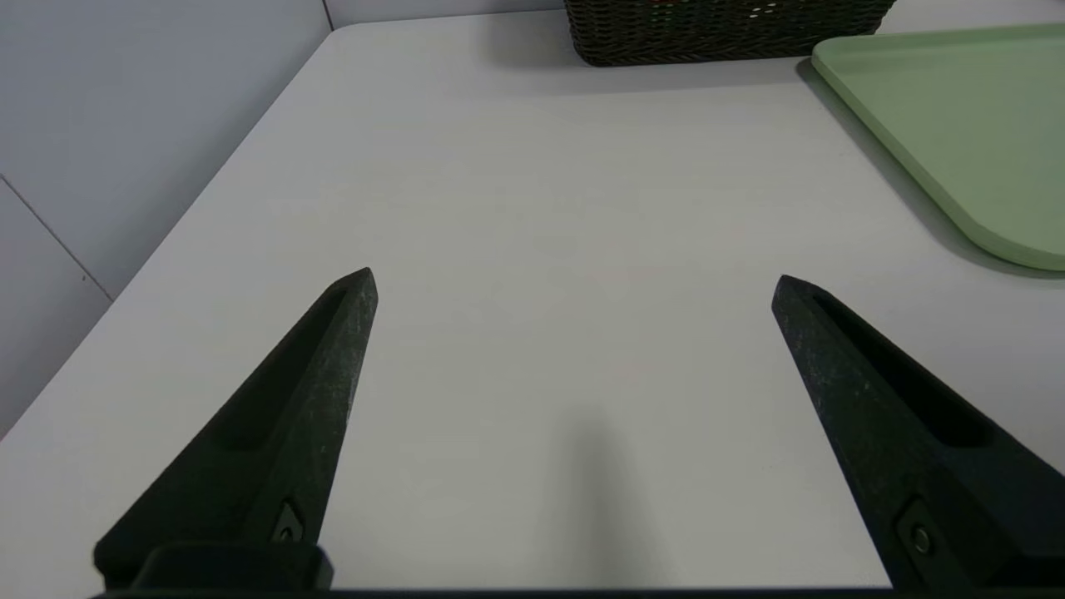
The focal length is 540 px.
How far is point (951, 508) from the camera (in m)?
0.07
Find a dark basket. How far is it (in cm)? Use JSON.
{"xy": [630, 32], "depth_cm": 41.0}
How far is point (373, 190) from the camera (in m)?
0.33
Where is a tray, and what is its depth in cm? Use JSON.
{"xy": [955, 92], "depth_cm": 36.0}
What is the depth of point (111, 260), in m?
0.29
